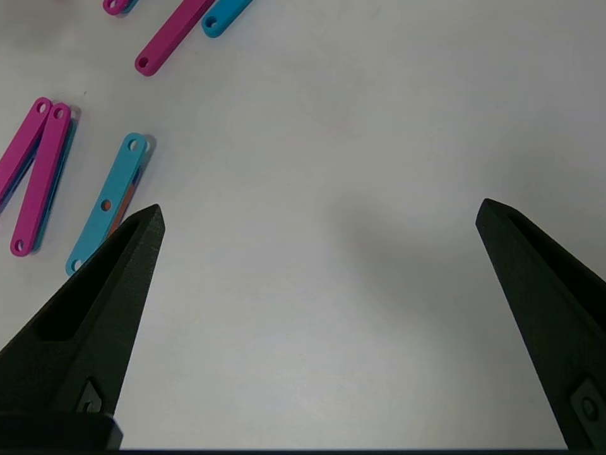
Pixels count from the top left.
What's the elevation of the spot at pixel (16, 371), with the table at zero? 20.6 cm
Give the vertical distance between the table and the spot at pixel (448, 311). 0.0 cm
